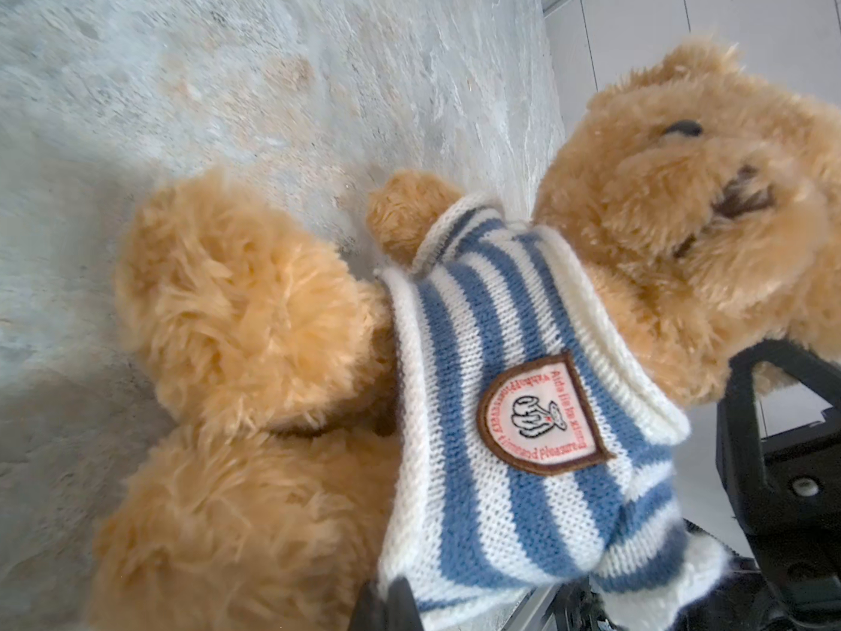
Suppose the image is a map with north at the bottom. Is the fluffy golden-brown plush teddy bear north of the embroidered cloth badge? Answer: No
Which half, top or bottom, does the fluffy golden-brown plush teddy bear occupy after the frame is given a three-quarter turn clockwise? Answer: Top
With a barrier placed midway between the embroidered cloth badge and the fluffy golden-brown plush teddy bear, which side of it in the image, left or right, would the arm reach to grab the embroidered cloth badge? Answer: Left
